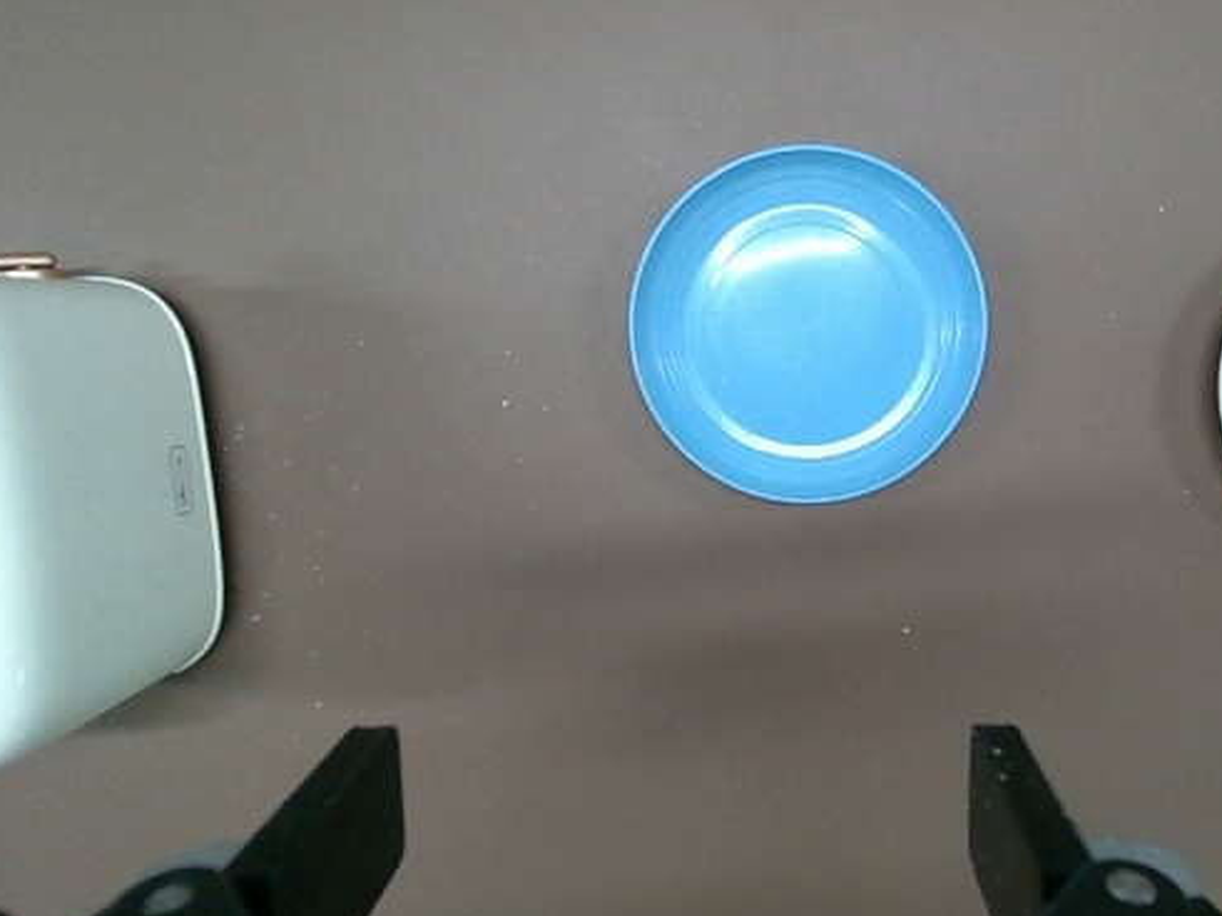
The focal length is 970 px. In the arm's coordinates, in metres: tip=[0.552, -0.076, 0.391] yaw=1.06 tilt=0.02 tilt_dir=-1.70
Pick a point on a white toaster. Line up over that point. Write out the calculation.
White toaster: at (80, 538)
Going straight down, the gripper lands at: (743, 426)
Error right in the picture ≈ -0.304 m
Error up in the picture ≈ -0.032 m
Picture right, in the arm's axes = (cos(yaw), sin(yaw)) = (cos(1.06), sin(1.06)) = (0.489, 0.872)
Picture up, in the arm's axes = (-sin(yaw), cos(yaw)) = (-0.872, 0.489)
Move = error right × picture right + error up × picture up = -0.304 × (0.489, 0.872) + (-0.032) × (-0.872, 0.489) = (-0.121, -0.281) m
New position = tip + move = (0.552, -0.076) + (-0.121, -0.281) = (0.431, -0.357) m
Length of the move = √((-0.121)² + (-0.281)²) = 0.306 m
Already lined up (within 0.02 m)? 0.306 ≥ 0.02, so no
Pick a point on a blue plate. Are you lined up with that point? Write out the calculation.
Blue plate: at (810, 289)
Going straight down, the gripper lands at: (743, 426)
Error right in the picture ≈ 0.038 m
Error up in the picture ≈ 0.077 m
Picture right, in the arm's axes = (cos(yaw), sin(yaw)) = (cos(1.06), sin(1.06)) = (0.489, 0.872)
Picture up, in the arm's axes = (-sin(yaw), cos(yaw)) = (-0.872, 0.489)
Move = error right × picture right + error up × picture up = 0.038 × (0.489, 0.872) + 0.077 × (-0.872, 0.489) = (-0.049, 0.071) m
New position = tip + move = (0.552, -0.076) + (-0.049, 0.071) = (0.503, -0.005) m
Length of the move = √((-0.049)² + 0.071²) = 0.086 m
Lined up (within 0.02 m)? 0.086 ≥ 0.02, so no
